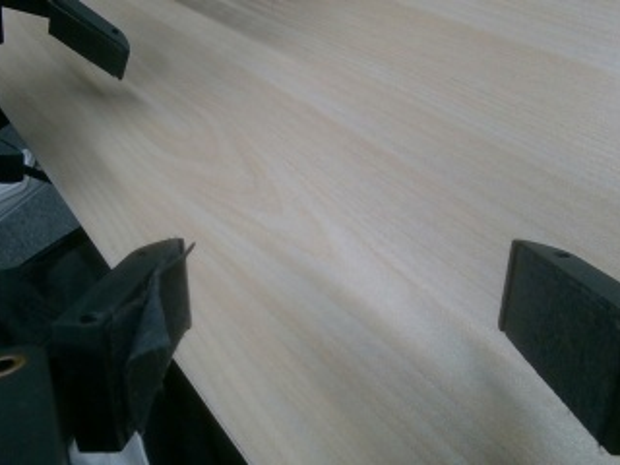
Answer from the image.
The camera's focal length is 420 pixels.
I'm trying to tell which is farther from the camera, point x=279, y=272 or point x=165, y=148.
That would be point x=165, y=148.
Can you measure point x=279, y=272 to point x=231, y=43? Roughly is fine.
It's about 150 mm.
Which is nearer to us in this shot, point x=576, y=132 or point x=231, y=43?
Point x=576, y=132 is closer.
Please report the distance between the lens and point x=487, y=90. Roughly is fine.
Roughly 173 mm from the viewpoint.
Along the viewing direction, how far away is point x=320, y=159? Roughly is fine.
Point x=320, y=159 sits about 174 mm away.
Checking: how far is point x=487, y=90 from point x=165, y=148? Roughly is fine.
Straight line: 146 mm.
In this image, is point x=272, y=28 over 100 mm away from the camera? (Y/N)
Y.
